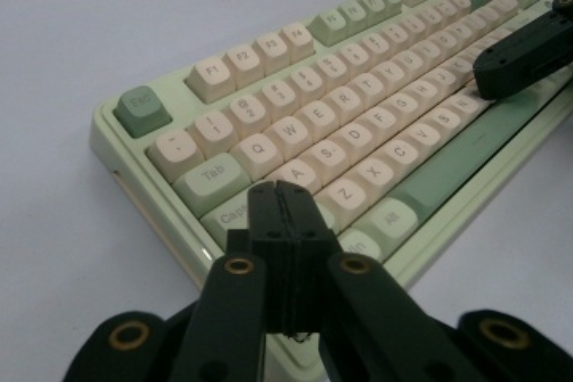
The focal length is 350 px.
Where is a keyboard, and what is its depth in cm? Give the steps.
Pixel: (336, 107)
Endpoints: (91, 143), (538, 143)
Size in pixels = 538 - 91 = 447 px
Physical size: about 22.7 cm
Depth = focal length * physical size / size in pixels = 350 * 22.7 / 447 = 17.8 cm
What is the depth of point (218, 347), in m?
0.05
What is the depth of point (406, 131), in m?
0.17
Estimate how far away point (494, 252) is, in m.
0.16
